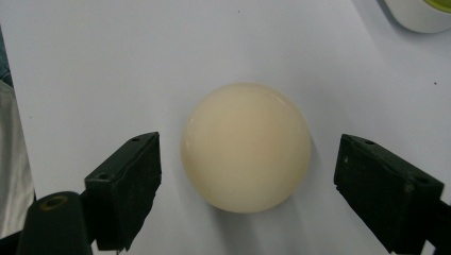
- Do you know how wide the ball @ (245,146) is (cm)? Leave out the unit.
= 6.5
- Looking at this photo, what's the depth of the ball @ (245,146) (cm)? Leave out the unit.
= 10.9
